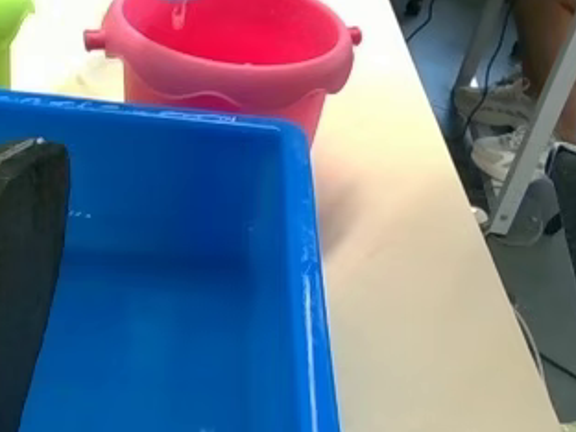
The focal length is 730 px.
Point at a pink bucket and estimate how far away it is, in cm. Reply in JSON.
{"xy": [261, 47], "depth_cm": 36.8}
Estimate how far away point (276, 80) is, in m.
0.29
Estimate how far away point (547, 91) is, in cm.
138.2
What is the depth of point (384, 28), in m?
0.56
